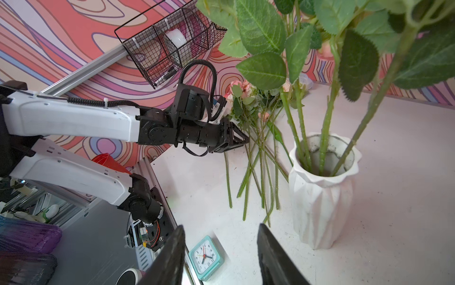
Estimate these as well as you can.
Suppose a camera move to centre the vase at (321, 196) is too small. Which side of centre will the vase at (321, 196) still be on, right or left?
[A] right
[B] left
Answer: [A]
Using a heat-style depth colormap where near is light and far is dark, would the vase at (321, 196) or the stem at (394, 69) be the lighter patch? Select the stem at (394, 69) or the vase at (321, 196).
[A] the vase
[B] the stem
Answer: [B]
